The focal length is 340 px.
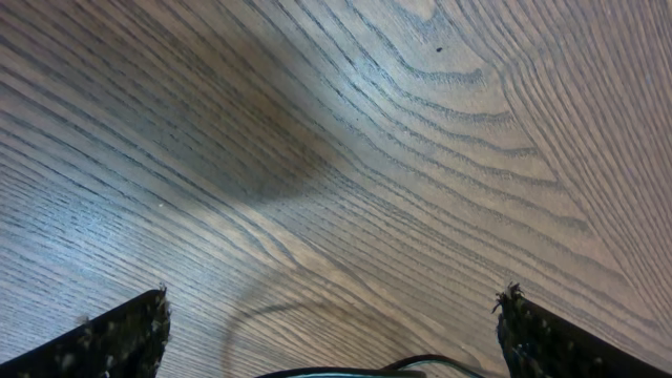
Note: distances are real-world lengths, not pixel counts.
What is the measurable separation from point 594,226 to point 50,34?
309 mm

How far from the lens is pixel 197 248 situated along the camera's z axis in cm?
16.8

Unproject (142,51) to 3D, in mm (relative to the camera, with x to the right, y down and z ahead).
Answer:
(-73, -52, 127)

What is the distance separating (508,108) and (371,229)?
9.5 cm

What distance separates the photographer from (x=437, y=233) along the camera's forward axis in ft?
0.656

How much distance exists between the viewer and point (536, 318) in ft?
0.258

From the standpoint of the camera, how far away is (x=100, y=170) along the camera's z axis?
0.142 m

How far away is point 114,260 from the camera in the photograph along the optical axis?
0.161 meters

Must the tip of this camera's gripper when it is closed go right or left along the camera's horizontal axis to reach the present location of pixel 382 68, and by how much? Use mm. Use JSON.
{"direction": "right", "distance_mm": 21}

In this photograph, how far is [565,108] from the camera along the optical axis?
0.599 ft

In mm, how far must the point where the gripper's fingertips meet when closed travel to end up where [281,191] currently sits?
82

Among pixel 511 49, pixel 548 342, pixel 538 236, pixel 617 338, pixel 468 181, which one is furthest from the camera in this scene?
pixel 617 338

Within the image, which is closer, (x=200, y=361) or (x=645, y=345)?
(x=200, y=361)

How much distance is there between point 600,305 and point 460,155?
0.210 metres

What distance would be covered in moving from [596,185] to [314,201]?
181mm

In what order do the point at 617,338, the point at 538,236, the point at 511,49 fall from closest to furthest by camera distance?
1. the point at 511,49
2. the point at 538,236
3. the point at 617,338

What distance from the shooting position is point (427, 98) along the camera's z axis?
0.530 feet

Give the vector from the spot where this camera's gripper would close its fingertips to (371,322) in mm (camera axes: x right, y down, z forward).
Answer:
(23, 52, 125)

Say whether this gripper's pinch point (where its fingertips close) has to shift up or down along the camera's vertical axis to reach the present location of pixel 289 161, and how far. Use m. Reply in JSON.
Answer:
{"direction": "up", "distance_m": 0.047}

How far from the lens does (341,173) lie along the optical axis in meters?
0.169

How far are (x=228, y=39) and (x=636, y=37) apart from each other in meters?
0.202

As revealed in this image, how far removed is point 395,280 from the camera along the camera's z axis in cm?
20.9

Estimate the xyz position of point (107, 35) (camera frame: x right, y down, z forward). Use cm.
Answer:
(-8.3, -5.6, 12.3)

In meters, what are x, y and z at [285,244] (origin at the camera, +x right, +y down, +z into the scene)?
(-0.027, 0.028, 0.179)

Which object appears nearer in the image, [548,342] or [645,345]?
[548,342]

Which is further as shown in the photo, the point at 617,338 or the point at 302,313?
the point at 617,338

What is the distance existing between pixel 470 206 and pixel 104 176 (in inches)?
7.27
